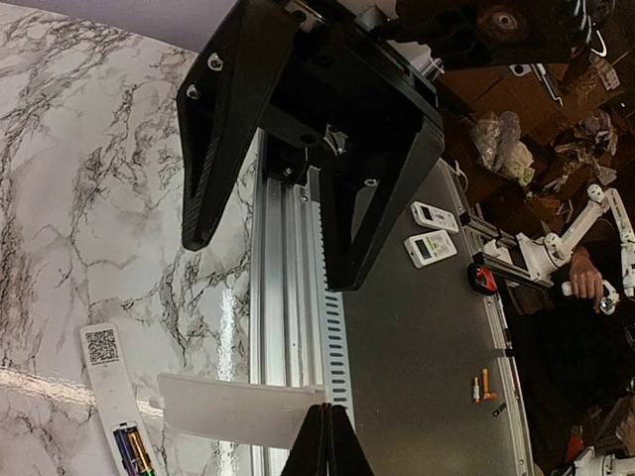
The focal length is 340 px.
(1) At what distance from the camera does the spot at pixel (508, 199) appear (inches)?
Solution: Close to 105.9in.
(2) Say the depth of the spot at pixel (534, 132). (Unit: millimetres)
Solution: It's roughly 2337mm from the lens.
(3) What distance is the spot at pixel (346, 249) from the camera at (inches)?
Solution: 5.5in from the camera.
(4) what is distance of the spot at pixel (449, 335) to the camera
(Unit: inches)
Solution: Approximately 20.5in.
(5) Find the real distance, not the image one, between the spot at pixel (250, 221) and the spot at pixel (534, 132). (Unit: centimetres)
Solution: It's about 283.5cm.
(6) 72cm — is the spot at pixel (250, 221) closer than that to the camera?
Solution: Yes
